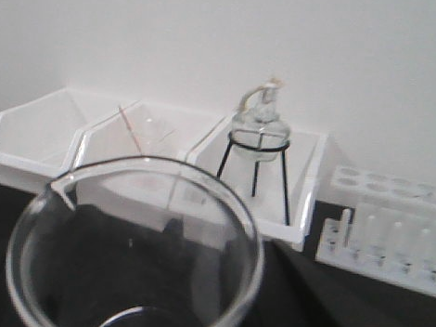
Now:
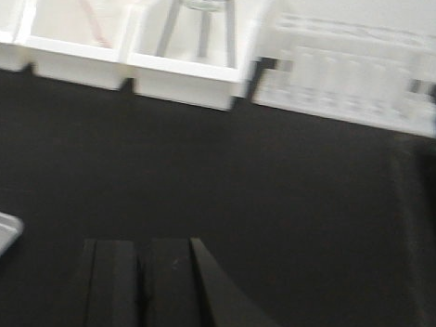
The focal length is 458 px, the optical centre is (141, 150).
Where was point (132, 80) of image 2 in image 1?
[180, 222]
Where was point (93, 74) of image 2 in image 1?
[141, 216]
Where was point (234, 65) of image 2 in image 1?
[290, 218]
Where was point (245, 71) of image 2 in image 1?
[301, 227]
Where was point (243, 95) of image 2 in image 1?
[300, 248]
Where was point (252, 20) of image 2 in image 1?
[311, 177]
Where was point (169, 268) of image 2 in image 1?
on the gripper
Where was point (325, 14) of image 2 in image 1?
[385, 164]
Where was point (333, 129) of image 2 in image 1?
[405, 302]
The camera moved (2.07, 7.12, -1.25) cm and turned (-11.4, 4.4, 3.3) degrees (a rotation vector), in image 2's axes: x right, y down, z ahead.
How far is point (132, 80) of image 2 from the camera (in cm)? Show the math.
Match in image 1: (180, 222)
Lens distortion: small
Without the rotation = (180, 222) rotated by (11.4, -4.4, -3.3) degrees = (146, 129)
Shift in y = 129 - 80 = 49 px
Pixels from centre = 129 - 150 = -21 px
Depth = (focal length * move down - pixels from centre * move ahead) / shift = (458 * 7.12 - (-21) * (-1.25)) / 49 = (3260.96 - 26.25) / 49 = 3234.71 / 49 = 66.0 cm
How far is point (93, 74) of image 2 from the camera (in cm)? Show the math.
Match in image 1: (141, 216)
Lens distortion: small
Without the rotation = (141, 216) rotated by (11.4, -4.4, -3.3) degrees = (107, 125)
Shift in y = 125 - 74 = 51 px
Pixels from centre = 125 - 150 = -25 px
Depth = (focal length * move down - pixels from centre * move ahead) / shift = (458 * 7.12 - (-25) * (-1.25)) / 51 = (3260.96 - 31.25) / 51 = 3229.71 / 51 = 63.3 cm
